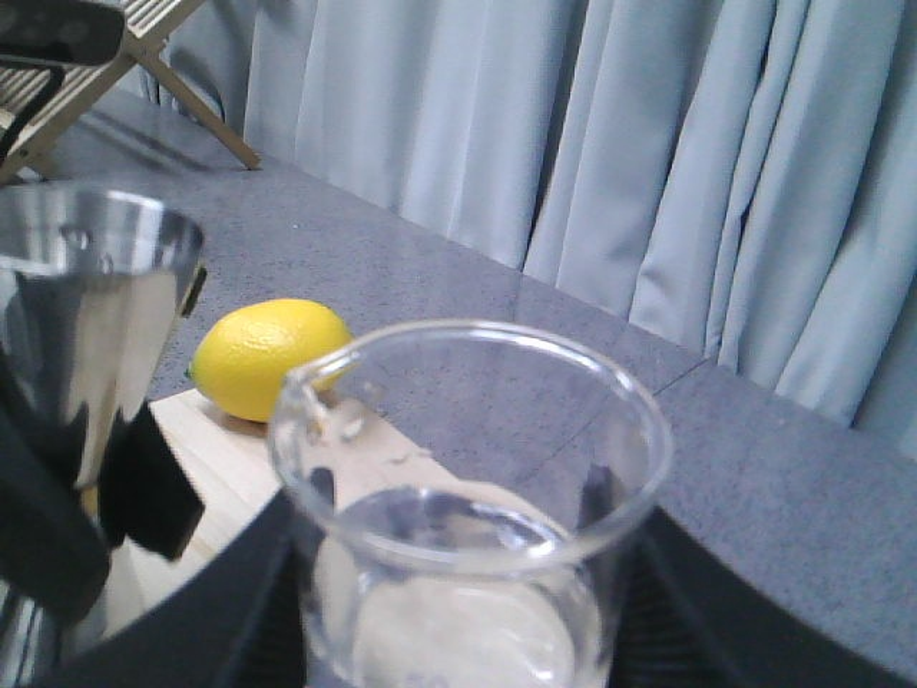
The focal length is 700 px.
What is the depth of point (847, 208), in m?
0.537
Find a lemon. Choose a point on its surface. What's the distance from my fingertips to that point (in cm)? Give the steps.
Where the fingertips would meet: pixel (468, 519), depth ~ 11.7 cm
Lemon: pixel (244, 359), depth ~ 35.8 cm
Ahead = object depth - fingertip depth = 35.8 - 11.7 = 24.1 cm
Right of the fingertips ~ -11.3 cm
Down from the fingertips ~ -1.6 cm
Straight-line distance = sqrt(ahead**2 + right**2 + down**2) = sqrt(24.1**2 + (-11.3)**2 + (-1.6)**2) = 26.7 cm
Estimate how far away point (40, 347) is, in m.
0.137
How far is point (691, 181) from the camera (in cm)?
58.9
